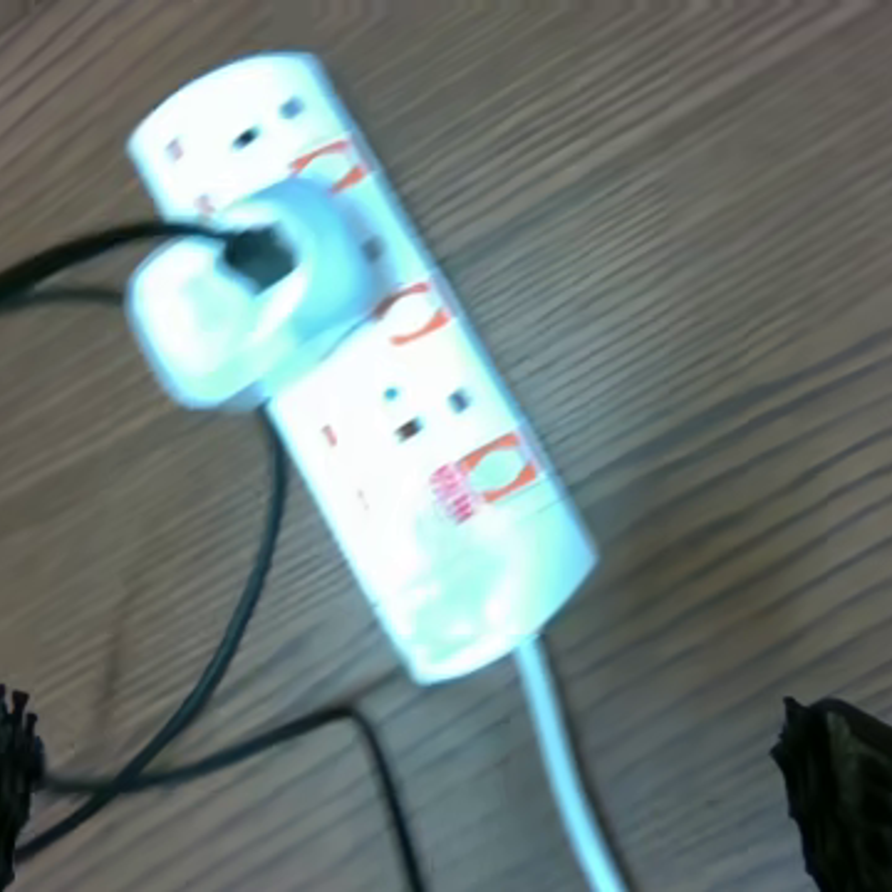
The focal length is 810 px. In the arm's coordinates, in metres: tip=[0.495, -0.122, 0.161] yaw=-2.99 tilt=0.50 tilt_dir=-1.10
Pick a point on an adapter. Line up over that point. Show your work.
Adapter: pixel (221, 310)
Going straight down, the gripper lands at: (509, 581)
Gap right in the picture ≈ -0.079 m
Gap up in the picture ≈ 0.077 m
Picture right, in the arm's axes = (cos(yaw), sin(yaw)) = (cos(-2.99), sin(-2.99)) = (-0.989, -0.151)
Picture up, in the arm's axes = (-sin(yaw), cos(yaw)) = (0.151, -0.989)
Move = gap right · picture right + gap up · picture up = -0.079 · (-0.989, -0.151) + 0.077 · (0.151, -0.989) = (0.090, -0.064) m
Goal = tip + move = (0.495, -0.122) + (0.090, -0.064) = (0.585, -0.186) m
Length of the move = √(0.090² + (-0.064)²) = 0.110 m
Lined up before the move (within 0.02 m)? 0.110 ≥ 0.02, so no
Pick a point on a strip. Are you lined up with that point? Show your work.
Strip: pixel (476, 583)
Going straight down, the gripper lands at: (509, 581)
Gap right in the picture ≈ -0.010 m
Gap up in the picture ≈ 0.000 m
Picture right, in the arm's axes = (cos(yaw), sin(yaw)) = (cos(-2.99), sin(-2.99)) = (-0.989, -0.151)
Picture up, in the arm's axes = (-sin(yaw), cos(yaw)) = (0.151, -0.989)
Move = gap right · picture right + gap up · picture up = -0.010 · (-0.989, -0.151) + 0.000 · (0.151, -0.989) = (0.010, 0.002) m
Goal = tip + move = (0.495, -0.122) + (0.010, 0.002) = (0.505, -0.120) m
Length of the move = √(0.010² + 0.002²) = 0.010 m
Lined up (within 0.02 m)? 0.010 < 0.02, so yes
